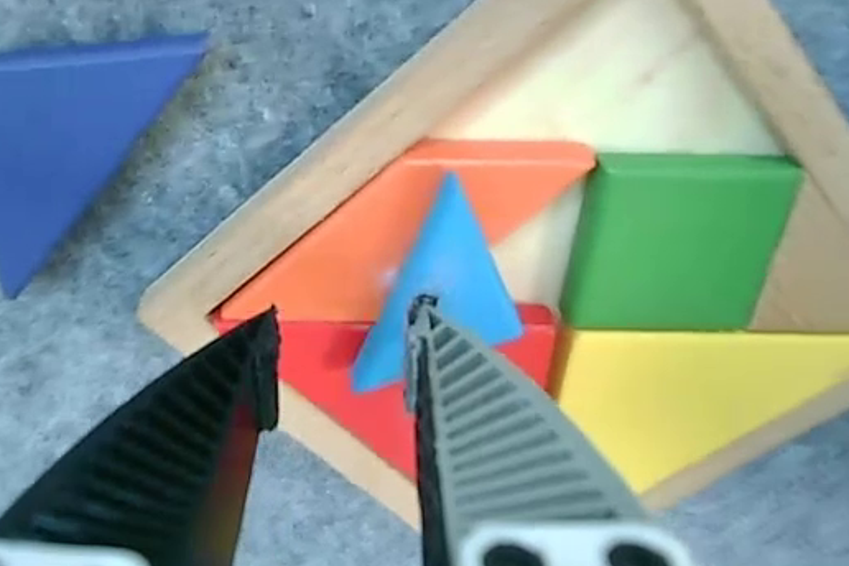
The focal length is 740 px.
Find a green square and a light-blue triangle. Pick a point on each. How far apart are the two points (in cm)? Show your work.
Green square: pixel (677, 241), depth ≈ 13.6 cm
Light-blue triangle: pixel (450, 265), depth ≈ 13.5 cm
Gap in the image plane ≈ 4.2 cm
Depth gap = 13.6 - 13.5 = 0.1 cm
Straight-line distance = √(gap in the image plane² + depth gap²) = √(4.2² + 0.1²) = 4.2 cm
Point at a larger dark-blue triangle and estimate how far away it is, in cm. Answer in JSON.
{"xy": [40, 122], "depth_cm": 12.6}
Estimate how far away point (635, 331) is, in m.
0.15
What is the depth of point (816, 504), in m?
0.18
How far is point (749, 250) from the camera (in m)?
0.14
